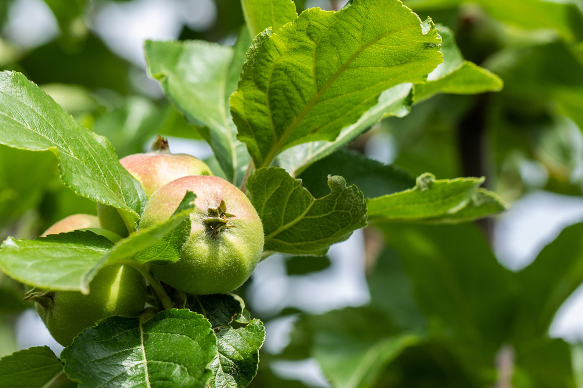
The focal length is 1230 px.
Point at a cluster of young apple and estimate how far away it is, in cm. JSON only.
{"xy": [199, 255], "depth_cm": 35.0}
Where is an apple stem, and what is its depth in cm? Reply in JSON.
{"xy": [153, 284], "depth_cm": 36.6}
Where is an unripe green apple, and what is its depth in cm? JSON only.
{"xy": [100, 297], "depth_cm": 35.4}
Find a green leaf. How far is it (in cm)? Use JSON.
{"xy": [35, 132], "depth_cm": 34.4}
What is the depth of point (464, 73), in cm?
42.0
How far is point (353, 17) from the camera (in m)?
0.353
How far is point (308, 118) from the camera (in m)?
0.384
